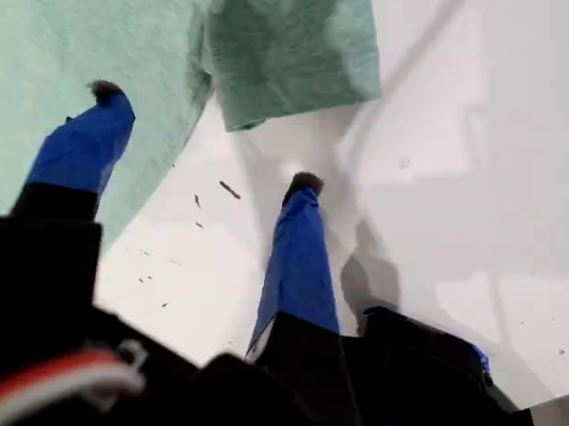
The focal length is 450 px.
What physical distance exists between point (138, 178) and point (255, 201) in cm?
7.6

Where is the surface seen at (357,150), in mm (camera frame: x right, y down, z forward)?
(33, -29, 205)

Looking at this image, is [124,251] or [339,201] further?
[124,251]

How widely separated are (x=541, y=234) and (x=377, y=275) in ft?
0.258

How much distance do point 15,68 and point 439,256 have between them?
25.7 cm

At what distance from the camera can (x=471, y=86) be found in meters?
0.178

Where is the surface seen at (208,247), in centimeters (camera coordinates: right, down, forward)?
(-4.8, 2.2, 28.3)

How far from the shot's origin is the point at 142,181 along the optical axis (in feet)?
0.888

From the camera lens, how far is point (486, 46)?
0.169 meters

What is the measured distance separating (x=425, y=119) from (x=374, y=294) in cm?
10.3

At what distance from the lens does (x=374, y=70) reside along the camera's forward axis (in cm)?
18.2

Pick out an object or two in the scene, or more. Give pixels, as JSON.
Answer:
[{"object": "sleeve", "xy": [295, 57]}, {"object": "tshirt", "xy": [76, 39]}]

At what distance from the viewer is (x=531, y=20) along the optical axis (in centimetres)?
16.2

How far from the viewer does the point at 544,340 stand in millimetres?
229

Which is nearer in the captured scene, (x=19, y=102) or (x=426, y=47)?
(x=426, y=47)

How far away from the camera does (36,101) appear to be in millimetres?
267

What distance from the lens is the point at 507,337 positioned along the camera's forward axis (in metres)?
0.234

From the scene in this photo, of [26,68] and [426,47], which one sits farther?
[26,68]
